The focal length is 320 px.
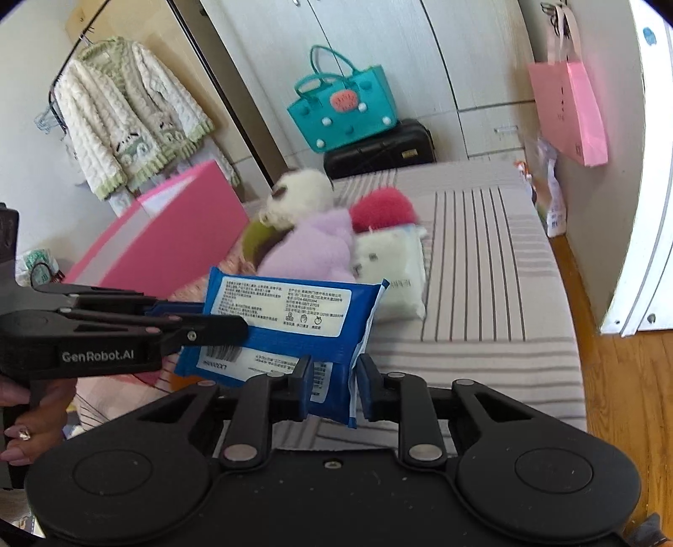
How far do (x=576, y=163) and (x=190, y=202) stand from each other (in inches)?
37.97

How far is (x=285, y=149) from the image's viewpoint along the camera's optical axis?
1094 mm

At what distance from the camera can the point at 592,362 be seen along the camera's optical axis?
65.3cm

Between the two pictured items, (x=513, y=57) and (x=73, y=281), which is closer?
(x=73, y=281)

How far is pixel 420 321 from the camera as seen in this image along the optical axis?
0.206m

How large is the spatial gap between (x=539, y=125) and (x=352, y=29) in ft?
2.376

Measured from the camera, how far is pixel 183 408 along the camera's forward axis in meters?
0.081

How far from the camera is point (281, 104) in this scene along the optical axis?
3.157 ft

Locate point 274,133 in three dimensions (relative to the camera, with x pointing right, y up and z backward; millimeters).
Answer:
(-215, 588, -1051)

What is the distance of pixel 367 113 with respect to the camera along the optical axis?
31.64 inches

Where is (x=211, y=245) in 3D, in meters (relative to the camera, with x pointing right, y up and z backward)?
(-0.145, 0.055, -0.356)

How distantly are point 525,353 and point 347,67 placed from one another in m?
1.032

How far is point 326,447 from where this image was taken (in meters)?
0.165

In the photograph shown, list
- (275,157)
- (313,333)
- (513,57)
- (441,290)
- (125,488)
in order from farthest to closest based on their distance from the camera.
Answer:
1. (275,157)
2. (513,57)
3. (441,290)
4. (313,333)
5. (125,488)

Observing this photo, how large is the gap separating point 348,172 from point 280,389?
2.945ft

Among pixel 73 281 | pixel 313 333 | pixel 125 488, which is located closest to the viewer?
pixel 125 488

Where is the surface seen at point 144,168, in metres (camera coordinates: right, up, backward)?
(-0.652, 0.425, -0.882)

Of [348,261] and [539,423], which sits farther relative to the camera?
[348,261]

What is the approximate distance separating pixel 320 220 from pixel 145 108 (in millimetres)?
1093

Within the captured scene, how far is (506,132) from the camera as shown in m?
0.888

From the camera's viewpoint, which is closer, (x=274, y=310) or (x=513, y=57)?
(x=274, y=310)

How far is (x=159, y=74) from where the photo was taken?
2.765 ft

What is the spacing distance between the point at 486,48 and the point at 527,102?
0.240m
